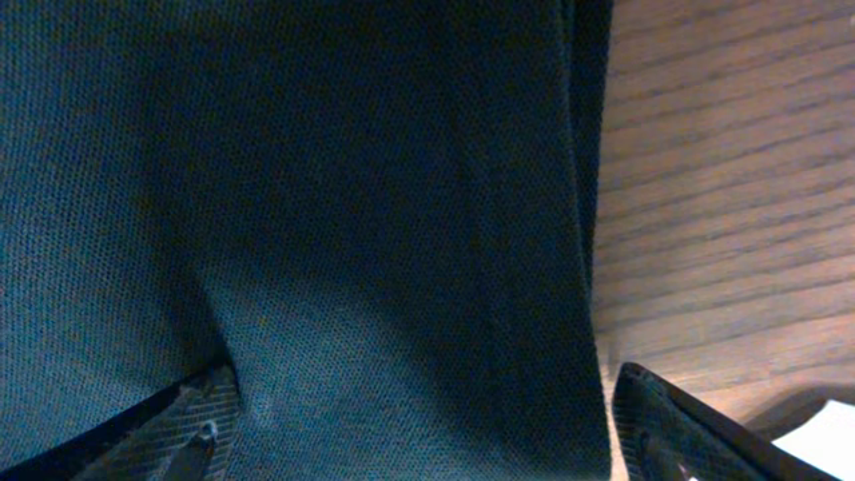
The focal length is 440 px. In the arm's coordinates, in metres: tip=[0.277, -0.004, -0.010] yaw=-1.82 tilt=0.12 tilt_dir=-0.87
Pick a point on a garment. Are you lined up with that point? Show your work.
Garment: pixel (298, 181)
Going straight down, the gripper lands at: (422, 397)
Gap right in the image ≈ -0.023 m
Gap up in the image ≈ 0.048 m
Image right, in the arm's axes = (cos(yaw), sin(yaw)) = (cos(-1.82), sin(-1.82)) = (-0.247, -0.969)
Image up, in the arm's axes = (-sin(yaw), cos(yaw)) = (0.969, -0.247)
Move = gap right * image right + gap up * image up = -0.023 * (-0.247, -0.969) + 0.048 * (0.969, -0.247) = (0.052, 0.010) m
New position = tip + move = (0.277, -0.004) + (0.052, 0.010) = (0.329, 0.006) m
Distance to move = sqrt(0.052^2 + 0.010^2) = 0.053 m
Lined up (within 0.02 m)? 0.053 >= 0.02, so no
